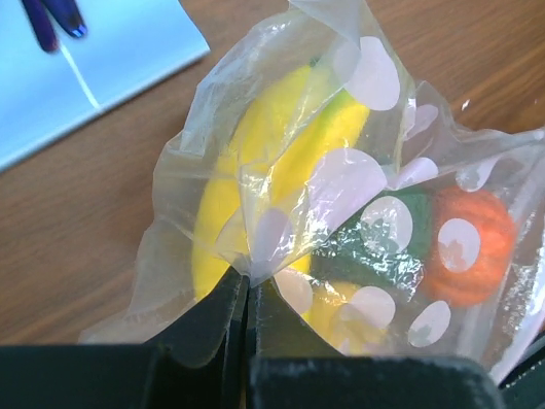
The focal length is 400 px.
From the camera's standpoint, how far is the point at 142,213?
25.3 cm

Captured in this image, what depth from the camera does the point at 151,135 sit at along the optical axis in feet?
0.81

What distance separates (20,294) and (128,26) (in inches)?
6.80

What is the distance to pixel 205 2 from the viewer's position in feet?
0.79

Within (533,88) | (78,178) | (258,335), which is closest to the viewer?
(258,335)

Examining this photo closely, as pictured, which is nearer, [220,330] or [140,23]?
[220,330]

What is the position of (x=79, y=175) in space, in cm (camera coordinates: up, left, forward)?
(1.7, 11.6, 24.0)

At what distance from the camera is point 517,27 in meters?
0.30

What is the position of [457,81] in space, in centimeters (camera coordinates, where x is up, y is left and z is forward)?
(9.1, -13.8, 29.5)

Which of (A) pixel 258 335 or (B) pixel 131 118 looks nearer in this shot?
(A) pixel 258 335

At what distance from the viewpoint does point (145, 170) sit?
249 mm

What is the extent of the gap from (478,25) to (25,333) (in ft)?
1.23

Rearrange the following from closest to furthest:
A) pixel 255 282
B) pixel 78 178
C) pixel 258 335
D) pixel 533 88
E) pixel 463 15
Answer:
pixel 258 335 < pixel 255 282 < pixel 78 178 < pixel 463 15 < pixel 533 88

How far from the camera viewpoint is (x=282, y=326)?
0.09 metres

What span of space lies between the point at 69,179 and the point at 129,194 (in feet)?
0.12

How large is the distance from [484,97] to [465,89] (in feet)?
0.06

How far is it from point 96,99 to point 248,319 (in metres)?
0.18

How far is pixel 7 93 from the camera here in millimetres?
217

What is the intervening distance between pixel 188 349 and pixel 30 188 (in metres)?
0.21

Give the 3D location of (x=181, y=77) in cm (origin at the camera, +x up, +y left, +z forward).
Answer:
(7.8, 5.6, 24.5)

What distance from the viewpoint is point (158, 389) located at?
1.57 inches

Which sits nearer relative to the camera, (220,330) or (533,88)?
(220,330)

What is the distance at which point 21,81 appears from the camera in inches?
8.57
